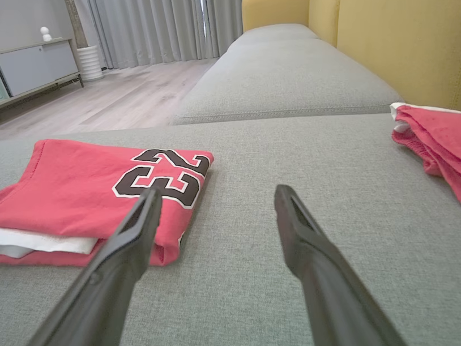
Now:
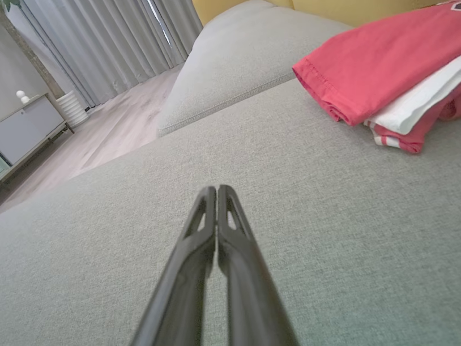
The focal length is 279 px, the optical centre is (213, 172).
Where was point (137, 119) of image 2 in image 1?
[150, 96]
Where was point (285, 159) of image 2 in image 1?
[308, 193]
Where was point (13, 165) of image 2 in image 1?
[13, 96]
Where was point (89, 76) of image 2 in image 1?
[117, 38]
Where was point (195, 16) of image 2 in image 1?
[239, 19]
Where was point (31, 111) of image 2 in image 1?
[49, 51]
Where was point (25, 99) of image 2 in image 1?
[47, 37]
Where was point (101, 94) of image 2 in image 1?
[122, 59]
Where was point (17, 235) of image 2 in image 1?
[9, 171]
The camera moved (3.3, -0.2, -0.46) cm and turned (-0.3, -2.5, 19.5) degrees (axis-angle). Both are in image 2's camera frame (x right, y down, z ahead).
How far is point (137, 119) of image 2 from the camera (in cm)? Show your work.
Match in image 1: (150, 96)
Lens distortion: small
Without the rotation = (150, 96) rotated by (0.3, 2.5, -19.5) degrees = (141, 118)
Shift in x = 141 − 137 = 4 px, too small to triangulate
Depth ≈ 226.7 cm
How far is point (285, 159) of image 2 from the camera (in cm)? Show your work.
Match in image 1: (308, 193)
Lens distortion: small
Without the rotation = (308, 193) rotated by (0.3, 2.5, -19.5) degrees = (323, 156)
Shift in x = 323 − 285 = 38 px
Pixels from centre = 323 − 213 = 110 px
Depth = (focal length × move right − pixels from centre × move ahead) / shift = (279 × 3.3 − 110 × (-0.46)) / 38 = (920.7 − (-50.6)) / 38 = 971.3 / 38 = 25.6 cm
